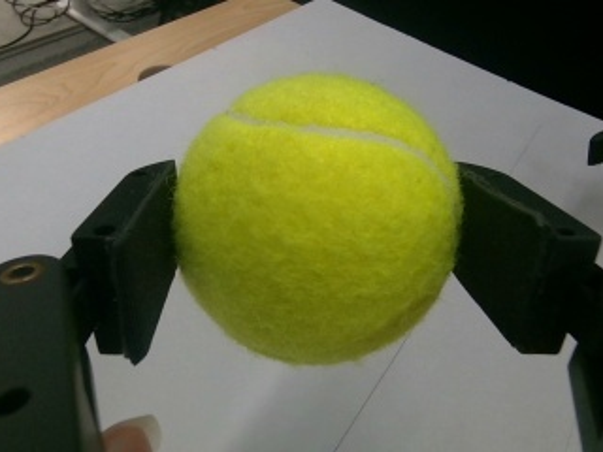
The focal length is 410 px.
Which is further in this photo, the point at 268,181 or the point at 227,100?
the point at 227,100

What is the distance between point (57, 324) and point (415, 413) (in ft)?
0.639

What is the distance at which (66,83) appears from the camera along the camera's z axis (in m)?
0.379

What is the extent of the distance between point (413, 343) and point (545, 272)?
0.546 feet

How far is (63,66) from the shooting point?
0.395m

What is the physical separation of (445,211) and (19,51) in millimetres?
1964

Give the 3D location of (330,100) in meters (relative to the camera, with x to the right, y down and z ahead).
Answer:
(0.006, -0.027, 0.089)

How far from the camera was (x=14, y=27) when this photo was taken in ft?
5.416

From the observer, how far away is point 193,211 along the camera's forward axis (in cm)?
9.2

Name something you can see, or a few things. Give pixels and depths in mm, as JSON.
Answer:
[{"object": "ball", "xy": [317, 228], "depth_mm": 81}]

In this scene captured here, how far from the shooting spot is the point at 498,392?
224 mm

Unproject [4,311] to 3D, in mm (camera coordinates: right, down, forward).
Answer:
(-46, 13, 62)

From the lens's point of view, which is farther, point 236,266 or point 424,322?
point 424,322

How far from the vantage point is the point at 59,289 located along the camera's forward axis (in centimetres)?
6.7

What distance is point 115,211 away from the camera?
8.2 cm

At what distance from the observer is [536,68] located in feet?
2.064

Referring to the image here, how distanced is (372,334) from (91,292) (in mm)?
59
